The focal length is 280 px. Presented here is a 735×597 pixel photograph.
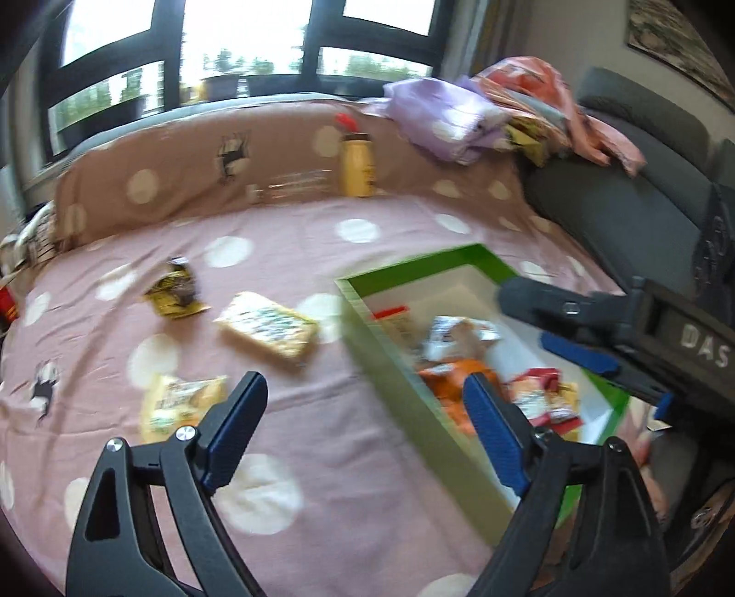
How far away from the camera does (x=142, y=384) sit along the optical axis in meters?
0.212

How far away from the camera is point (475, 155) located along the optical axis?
0.589 m

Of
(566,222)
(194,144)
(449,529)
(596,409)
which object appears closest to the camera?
(449,529)

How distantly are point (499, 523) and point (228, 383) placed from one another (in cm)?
25.6

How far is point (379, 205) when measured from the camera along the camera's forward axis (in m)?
0.519

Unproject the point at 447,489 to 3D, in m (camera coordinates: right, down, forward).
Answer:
(0.064, 0.152, 0.184)

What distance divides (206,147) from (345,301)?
0.456 metres

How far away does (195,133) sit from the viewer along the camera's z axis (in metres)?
0.401

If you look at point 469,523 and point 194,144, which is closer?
point 469,523

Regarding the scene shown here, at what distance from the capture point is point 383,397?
243mm

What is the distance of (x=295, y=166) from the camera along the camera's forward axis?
513 millimetres

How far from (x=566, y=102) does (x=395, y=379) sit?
0.873m

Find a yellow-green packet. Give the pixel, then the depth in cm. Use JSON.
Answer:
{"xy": [179, 404], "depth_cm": 18.5}

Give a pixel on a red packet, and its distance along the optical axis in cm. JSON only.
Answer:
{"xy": [535, 395], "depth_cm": 20.6}

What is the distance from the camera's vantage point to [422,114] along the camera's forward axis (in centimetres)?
51.7

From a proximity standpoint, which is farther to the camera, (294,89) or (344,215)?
(294,89)

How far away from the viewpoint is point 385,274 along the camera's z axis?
0.283m

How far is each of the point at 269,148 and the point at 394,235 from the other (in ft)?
1.025

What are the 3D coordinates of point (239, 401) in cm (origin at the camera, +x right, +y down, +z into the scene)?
(-4.6, 3.6, 8.9)

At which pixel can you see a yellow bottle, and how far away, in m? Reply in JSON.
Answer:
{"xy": [356, 166], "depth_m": 0.526}

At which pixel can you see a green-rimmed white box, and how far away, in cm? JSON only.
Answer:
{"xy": [387, 346], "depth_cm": 20.5}

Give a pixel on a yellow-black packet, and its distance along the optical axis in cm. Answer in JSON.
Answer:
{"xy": [177, 294], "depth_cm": 25.8}

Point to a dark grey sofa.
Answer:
(643, 202)
